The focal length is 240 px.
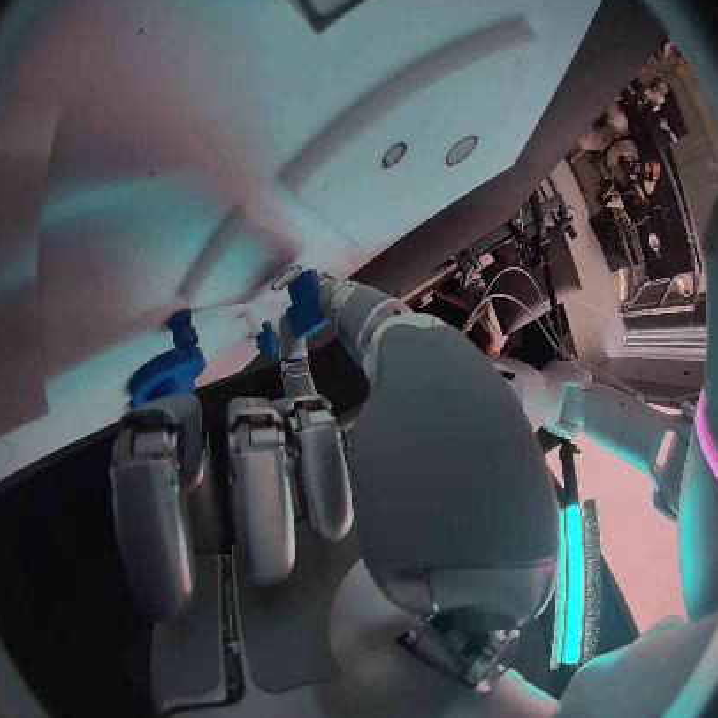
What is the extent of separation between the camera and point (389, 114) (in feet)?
0.226

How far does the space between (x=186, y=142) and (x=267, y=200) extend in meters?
0.042

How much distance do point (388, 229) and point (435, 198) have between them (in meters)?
0.042

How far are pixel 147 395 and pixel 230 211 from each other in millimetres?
132

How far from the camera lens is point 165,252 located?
70 millimetres

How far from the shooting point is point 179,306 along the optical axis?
4.12 inches

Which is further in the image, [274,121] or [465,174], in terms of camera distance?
[465,174]

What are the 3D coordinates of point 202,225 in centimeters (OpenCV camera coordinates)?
(-5.9, -4.2, 7.4)

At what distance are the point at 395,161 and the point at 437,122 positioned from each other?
24 millimetres

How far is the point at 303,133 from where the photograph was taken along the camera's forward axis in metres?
0.068

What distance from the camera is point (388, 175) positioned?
0.105 meters

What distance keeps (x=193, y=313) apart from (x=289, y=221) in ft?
0.242

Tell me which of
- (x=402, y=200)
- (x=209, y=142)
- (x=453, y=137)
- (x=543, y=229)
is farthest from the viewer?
(x=543, y=229)

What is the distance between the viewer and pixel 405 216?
167 mm

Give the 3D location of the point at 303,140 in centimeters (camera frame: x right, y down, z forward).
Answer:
(-1.9, -6.3, 7.0)

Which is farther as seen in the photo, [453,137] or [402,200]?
[402,200]

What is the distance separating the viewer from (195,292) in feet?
0.313

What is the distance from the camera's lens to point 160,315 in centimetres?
9.7

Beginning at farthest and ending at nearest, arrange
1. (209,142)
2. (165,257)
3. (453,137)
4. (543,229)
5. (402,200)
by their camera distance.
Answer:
1. (543,229)
2. (402,200)
3. (453,137)
4. (165,257)
5. (209,142)

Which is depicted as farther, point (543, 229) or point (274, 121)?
point (543, 229)

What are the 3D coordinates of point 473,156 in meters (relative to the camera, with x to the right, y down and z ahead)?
(0.073, -0.104, 0.122)

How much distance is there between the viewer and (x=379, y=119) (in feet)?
0.229

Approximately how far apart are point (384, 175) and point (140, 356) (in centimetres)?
16.2
